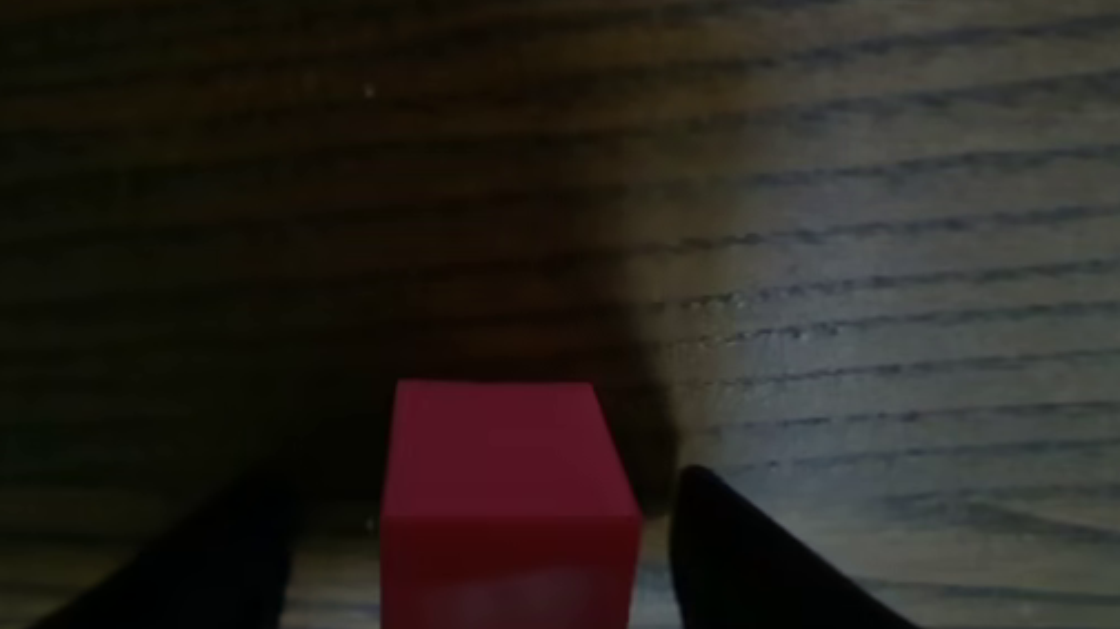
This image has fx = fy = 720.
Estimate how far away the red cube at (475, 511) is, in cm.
7.1
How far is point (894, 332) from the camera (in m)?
0.095
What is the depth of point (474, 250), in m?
0.089
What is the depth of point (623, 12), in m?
0.081
